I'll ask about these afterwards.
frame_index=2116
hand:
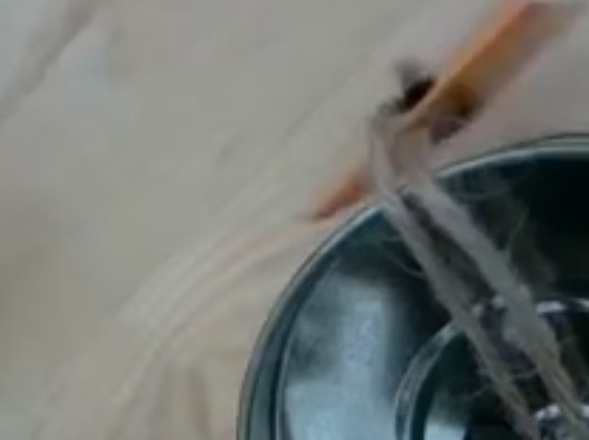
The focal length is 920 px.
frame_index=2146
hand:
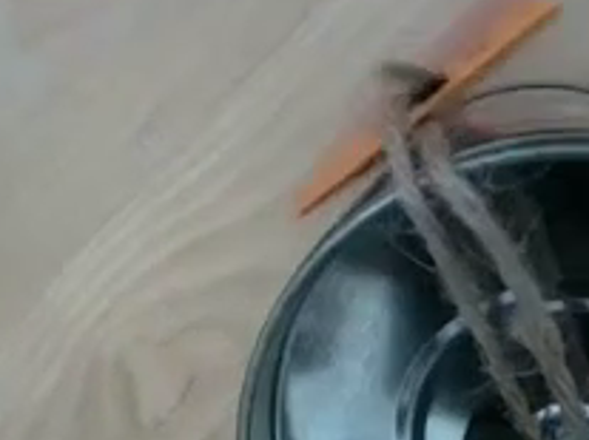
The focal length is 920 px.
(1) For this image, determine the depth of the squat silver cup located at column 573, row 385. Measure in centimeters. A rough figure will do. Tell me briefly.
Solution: Maybe 9 centimeters.
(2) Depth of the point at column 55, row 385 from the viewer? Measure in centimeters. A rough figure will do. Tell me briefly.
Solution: Around 21 centimeters.
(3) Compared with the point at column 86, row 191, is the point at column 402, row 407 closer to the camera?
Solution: Yes
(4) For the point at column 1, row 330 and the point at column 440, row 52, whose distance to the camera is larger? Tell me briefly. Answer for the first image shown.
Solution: I'd go with the point at column 1, row 330.
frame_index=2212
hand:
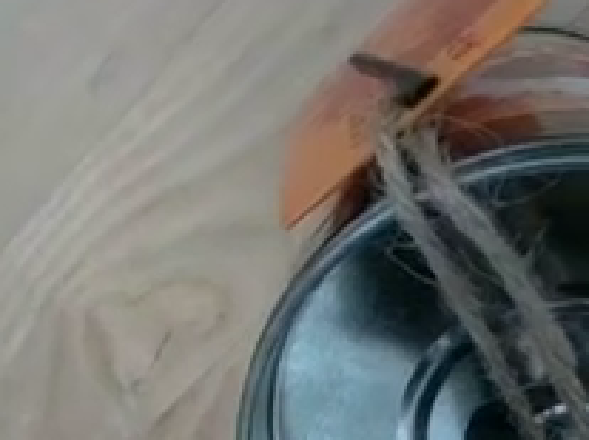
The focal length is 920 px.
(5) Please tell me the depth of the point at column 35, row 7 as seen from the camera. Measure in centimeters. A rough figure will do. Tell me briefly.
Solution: Roughly 18 centimeters from the viewpoint.
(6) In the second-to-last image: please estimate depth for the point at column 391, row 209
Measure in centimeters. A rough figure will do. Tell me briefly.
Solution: 9 centimeters from the camera.
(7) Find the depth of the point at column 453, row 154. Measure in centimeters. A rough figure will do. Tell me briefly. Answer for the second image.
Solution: Close to 9 centimeters.
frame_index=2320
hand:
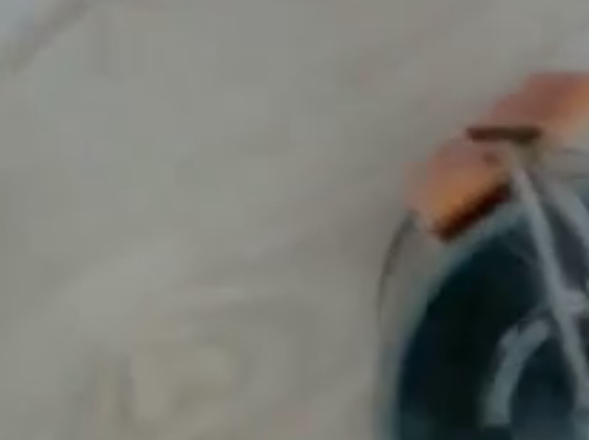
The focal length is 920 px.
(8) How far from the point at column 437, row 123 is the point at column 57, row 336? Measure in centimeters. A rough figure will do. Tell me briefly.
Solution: They're about 10 centimeters apart.
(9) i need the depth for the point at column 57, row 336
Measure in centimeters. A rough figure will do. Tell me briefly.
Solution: 24 centimeters or so.
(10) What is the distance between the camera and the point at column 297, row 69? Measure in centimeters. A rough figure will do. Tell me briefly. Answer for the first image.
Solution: About 20 centimeters.
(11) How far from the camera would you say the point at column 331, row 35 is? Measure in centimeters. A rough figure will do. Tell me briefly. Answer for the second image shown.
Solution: It's roughly 18 centimeters from the lens.
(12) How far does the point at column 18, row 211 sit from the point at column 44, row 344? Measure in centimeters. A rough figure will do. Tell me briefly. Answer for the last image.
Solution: About 3 centimeters.
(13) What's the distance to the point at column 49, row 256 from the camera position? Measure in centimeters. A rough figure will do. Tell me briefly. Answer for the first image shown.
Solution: Close to 23 centimeters.
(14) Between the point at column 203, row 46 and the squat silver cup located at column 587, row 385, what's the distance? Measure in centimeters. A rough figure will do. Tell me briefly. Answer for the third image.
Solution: approx 11 centimeters
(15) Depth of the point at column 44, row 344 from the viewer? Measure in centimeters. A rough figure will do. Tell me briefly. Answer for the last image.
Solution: Close to 24 centimeters.
